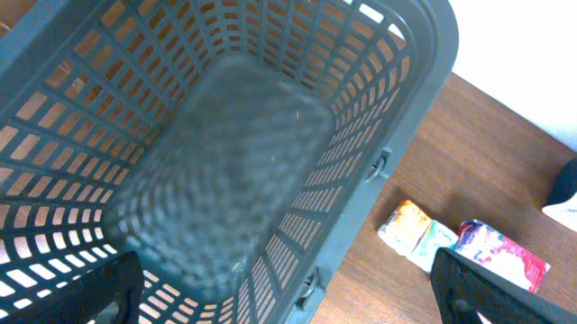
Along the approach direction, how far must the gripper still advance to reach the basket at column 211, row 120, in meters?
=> 0.391
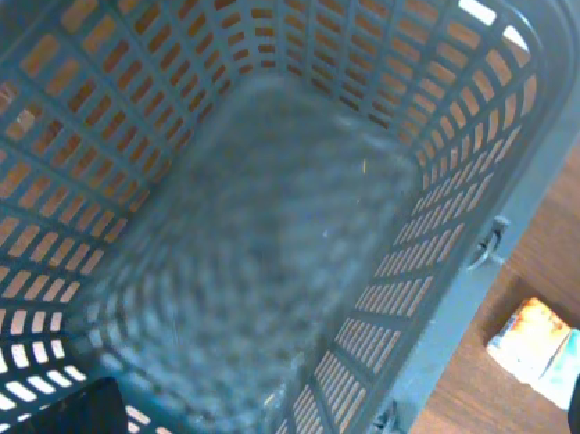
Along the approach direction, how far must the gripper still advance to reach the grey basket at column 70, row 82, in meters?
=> 0.237
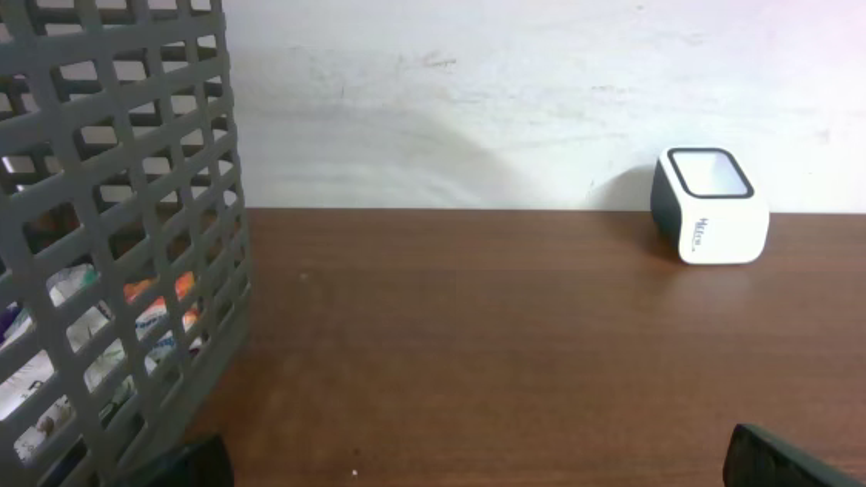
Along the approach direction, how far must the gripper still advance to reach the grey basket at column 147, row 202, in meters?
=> 0.131
